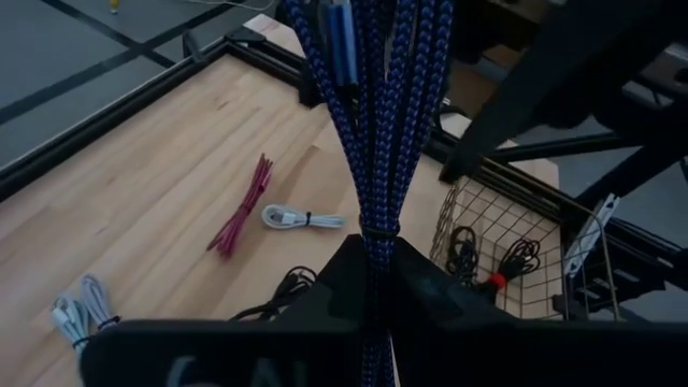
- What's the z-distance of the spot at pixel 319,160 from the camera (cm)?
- 58.3 cm.
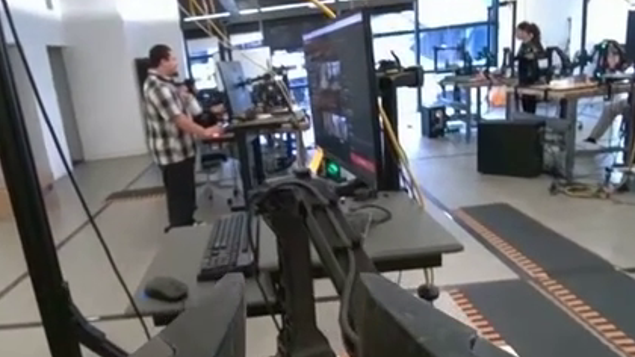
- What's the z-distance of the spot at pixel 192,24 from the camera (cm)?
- 596.7 cm.
